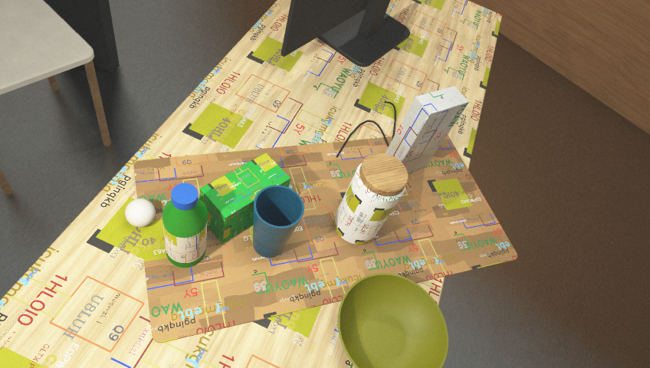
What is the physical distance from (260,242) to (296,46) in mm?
400

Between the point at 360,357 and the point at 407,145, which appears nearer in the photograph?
the point at 360,357

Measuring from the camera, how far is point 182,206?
515 millimetres

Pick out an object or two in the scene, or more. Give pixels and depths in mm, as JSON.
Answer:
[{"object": "bowl", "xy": [392, 324], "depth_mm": 639}, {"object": "box", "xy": [239, 195], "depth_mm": 615}]

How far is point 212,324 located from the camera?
582mm

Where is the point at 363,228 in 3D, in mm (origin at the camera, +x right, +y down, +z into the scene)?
(57, 66, 660)

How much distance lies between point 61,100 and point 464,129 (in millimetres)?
1707

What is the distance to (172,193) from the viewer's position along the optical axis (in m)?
0.52

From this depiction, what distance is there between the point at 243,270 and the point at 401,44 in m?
0.69

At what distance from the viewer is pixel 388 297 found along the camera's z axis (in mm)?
652

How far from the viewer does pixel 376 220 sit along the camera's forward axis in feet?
2.11

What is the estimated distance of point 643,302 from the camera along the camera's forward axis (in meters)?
1.99

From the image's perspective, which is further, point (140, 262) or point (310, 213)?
point (310, 213)

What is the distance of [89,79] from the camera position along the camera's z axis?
1.52 metres

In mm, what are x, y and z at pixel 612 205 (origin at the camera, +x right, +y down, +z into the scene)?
(1485, 113, 2309)

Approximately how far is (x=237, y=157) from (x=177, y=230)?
0.775 feet

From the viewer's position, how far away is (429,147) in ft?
2.52
